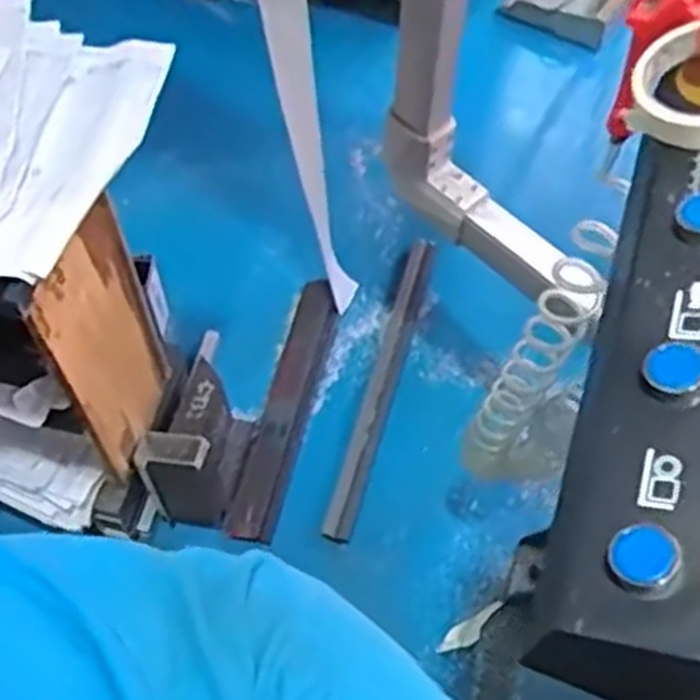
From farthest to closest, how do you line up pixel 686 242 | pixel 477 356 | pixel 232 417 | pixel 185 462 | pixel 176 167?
pixel 176 167 > pixel 477 356 > pixel 232 417 > pixel 185 462 > pixel 686 242

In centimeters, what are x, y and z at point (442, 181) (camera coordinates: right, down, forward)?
(12.0, -22.0, 123.5)

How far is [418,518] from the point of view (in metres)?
1.551

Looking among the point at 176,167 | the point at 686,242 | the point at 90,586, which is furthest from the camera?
the point at 176,167

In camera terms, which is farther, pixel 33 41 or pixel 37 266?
pixel 33 41

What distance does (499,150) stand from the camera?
1.976 meters

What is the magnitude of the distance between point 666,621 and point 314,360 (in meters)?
1.306

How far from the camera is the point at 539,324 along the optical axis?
3.236ft

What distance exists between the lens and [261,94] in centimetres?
193.1

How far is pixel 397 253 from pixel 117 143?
39.97 inches

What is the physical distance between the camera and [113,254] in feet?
3.744

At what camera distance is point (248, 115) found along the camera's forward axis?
6.343 feet

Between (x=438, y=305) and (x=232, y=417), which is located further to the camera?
(x=438, y=305)

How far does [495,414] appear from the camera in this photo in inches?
45.29

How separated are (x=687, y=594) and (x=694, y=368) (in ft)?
0.366

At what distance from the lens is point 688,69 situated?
596mm

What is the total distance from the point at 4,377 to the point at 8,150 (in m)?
0.405

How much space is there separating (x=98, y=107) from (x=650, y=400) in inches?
25.22

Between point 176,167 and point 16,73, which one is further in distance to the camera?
point 176,167

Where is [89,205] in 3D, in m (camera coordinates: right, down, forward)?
(-0.242, -0.133, 0.836)

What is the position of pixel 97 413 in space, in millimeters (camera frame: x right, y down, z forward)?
(-341, 86, 1197)

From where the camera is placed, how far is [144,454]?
1.410m

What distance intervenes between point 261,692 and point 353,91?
194.7 cm
